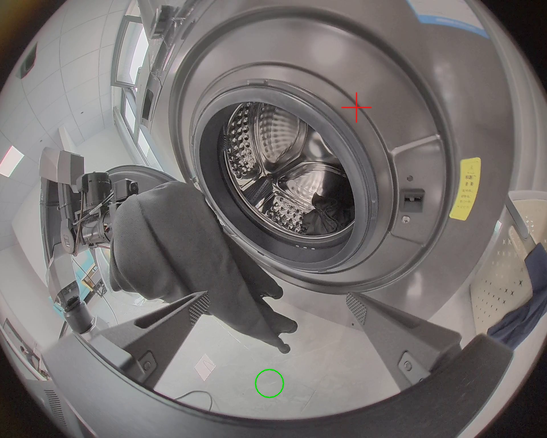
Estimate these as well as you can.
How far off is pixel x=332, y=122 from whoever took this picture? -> Around 10.0cm
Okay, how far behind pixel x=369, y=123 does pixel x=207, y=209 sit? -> Around 10.8cm
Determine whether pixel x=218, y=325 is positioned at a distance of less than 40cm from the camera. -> No
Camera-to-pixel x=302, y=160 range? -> Around 44.9cm
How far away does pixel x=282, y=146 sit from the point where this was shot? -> Around 46.7cm
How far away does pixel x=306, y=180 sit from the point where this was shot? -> Around 50.0cm
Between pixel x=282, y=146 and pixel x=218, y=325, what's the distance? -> Around 71.5cm
